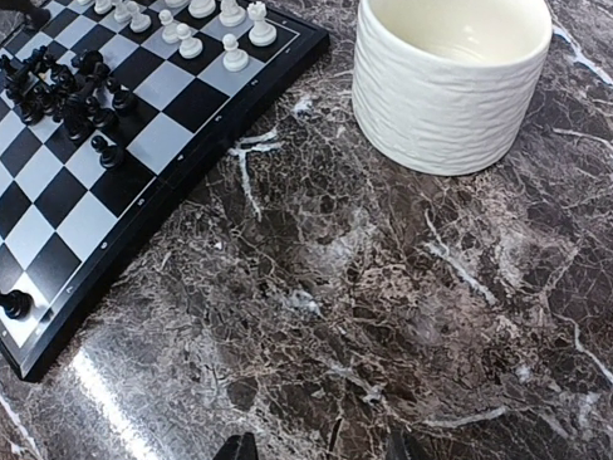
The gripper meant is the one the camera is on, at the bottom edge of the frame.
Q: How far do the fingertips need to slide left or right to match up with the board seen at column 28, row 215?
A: 184 mm left
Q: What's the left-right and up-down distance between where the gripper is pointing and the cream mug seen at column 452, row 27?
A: 73 mm right, 100 mm up
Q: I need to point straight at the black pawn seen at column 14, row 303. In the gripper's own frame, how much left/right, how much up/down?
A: 172 mm left, 32 mm down
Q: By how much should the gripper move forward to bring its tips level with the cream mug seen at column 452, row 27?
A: 182 mm
